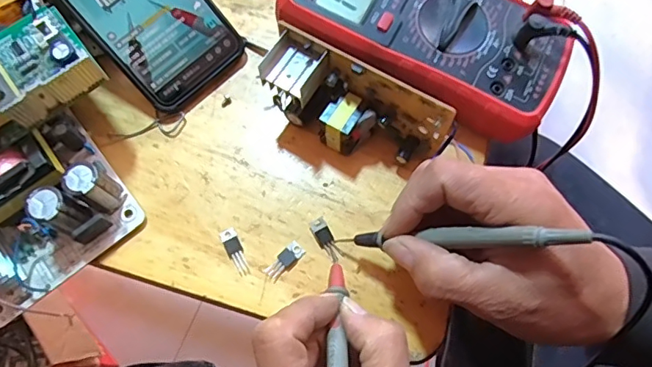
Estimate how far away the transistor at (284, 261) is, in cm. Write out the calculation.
Endpoints: (300, 245), (268, 277)
Physical size ≈ 2.8 cm
Apparent size = sqrt((300 - 268)^2 + (277 - 245)^2) = 45 px
Focal length ≈ 510 px
Depth = focal length * physical size / apparent size = 510 * 2.8 / 45 = 31.7 cm
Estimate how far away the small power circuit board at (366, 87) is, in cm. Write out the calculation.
Endpoints: (261, 61), (438, 152)
Physical size ≈ 12.3 cm
Apparent size = sqrt((438 - 261)^2 + (152 - 61)^2) = 199 px
Depth = focal length * physical size / apparent size = 510 * 12.3 / 199 = 31.5 cm
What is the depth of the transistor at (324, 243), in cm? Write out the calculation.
Endpoints: (315, 219), (337, 262)
Physical size ≈ 3.0 cm
Apparent size = sqrt((337 - 315)^2 + (262 - 219)^2) = 48 px
Depth = focal length * physical size / apparent size = 510 * 3.0 / 48 = 31.9 cm
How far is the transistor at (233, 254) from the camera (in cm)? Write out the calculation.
Endpoints: (225, 229), (247, 275)
Physical size ≈ 3.2 cm
Apparent size = sqrt((247 - 225)^2 + (275 - 229)^2) = 51 px
Depth = focal length * physical size / apparent size = 510 * 3.2 / 51 = 32.0 cm
